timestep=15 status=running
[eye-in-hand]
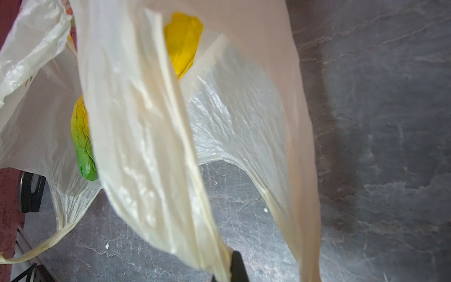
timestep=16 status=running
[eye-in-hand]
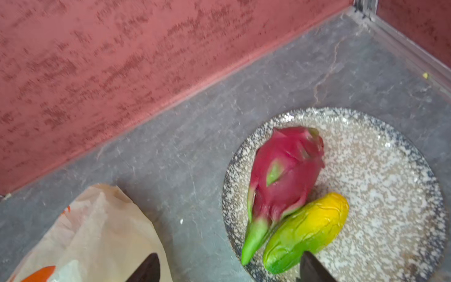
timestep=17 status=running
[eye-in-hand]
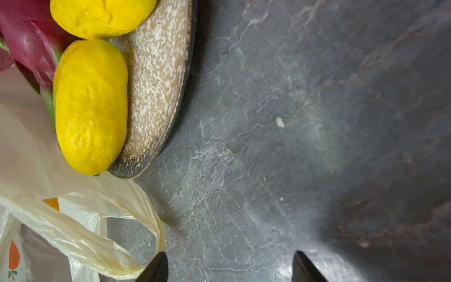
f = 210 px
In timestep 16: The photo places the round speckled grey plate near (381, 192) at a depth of 10.4 inches.
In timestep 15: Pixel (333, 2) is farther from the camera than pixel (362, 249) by 1.1 inches.
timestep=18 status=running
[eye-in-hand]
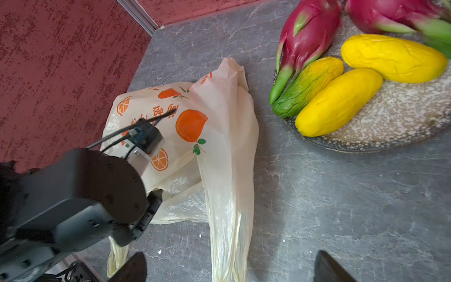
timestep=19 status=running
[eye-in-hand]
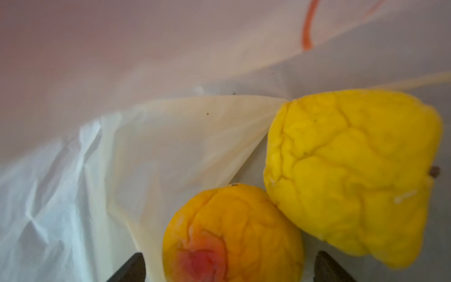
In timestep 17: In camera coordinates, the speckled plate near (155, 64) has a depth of 6.6 inches.
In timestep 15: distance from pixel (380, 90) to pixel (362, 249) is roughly 3.7 inches
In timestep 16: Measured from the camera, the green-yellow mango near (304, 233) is 9.4 inches away.
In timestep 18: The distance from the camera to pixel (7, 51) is 20.6 inches.
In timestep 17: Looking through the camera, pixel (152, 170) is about 8.2 inches away.
